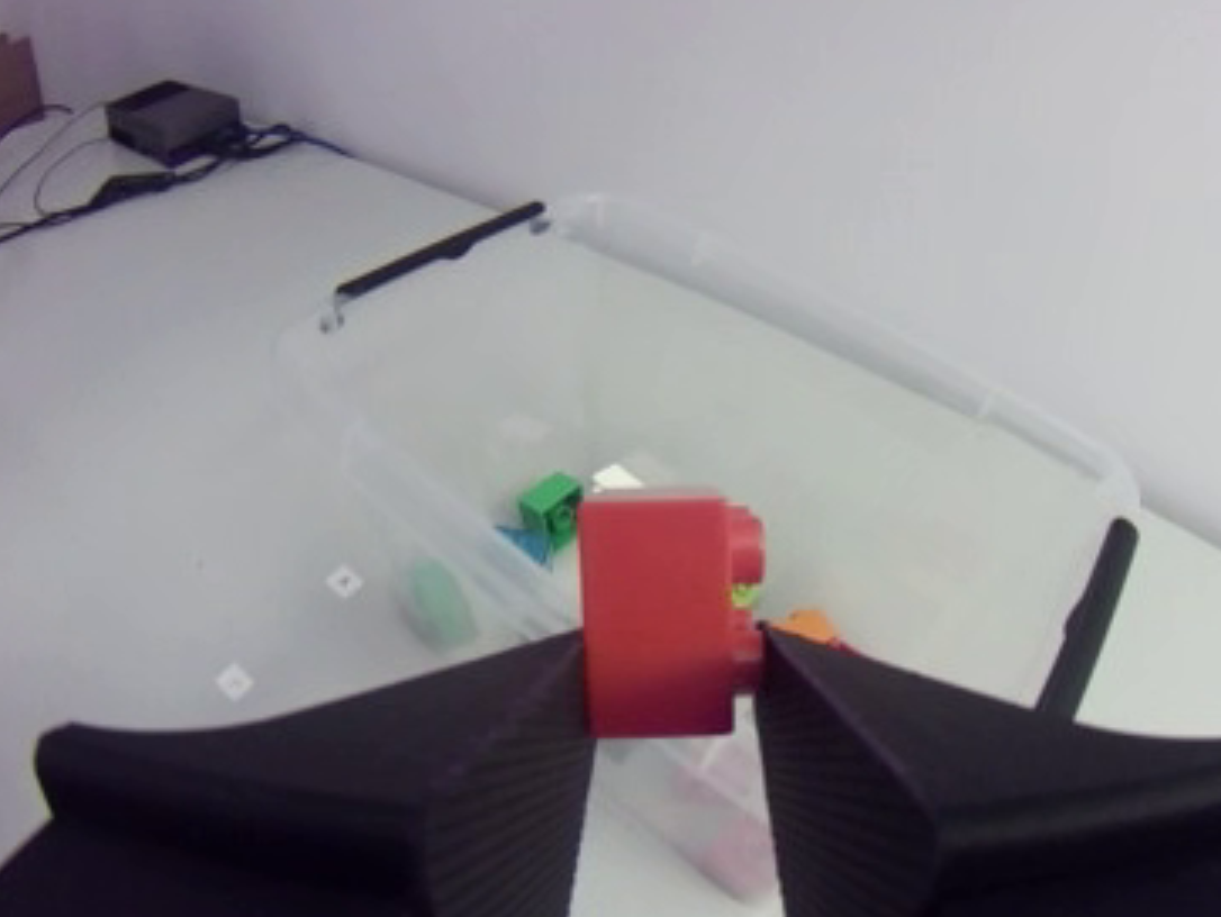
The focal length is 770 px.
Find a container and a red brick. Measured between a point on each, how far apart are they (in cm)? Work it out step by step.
Container: at (858, 348), depth ≈ 30.7 cm
Red brick: at (666, 608), depth ≈ 9.3 cm
Gap across the image ≈ 9.3 cm
Depth gap = 30.7 - 9.3 = 21.4 cm
Distance = √(gap across the image² + depth gap²) = √(9.3² + 21.4²) = 23.3 cm
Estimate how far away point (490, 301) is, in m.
0.33
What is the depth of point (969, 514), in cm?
30.1
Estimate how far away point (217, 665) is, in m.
0.33
